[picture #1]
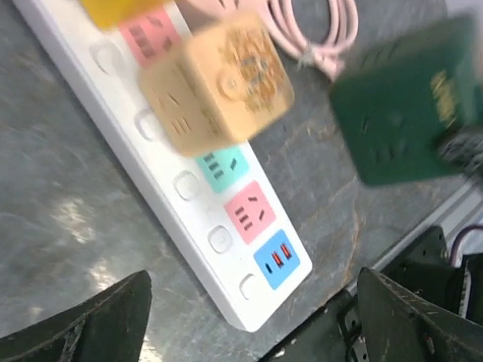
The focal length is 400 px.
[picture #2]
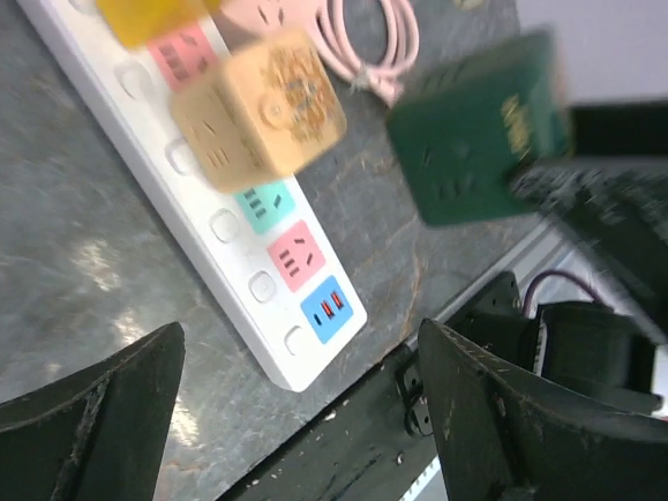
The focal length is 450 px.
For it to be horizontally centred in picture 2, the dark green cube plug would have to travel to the left.
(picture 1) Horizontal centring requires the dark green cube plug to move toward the left.
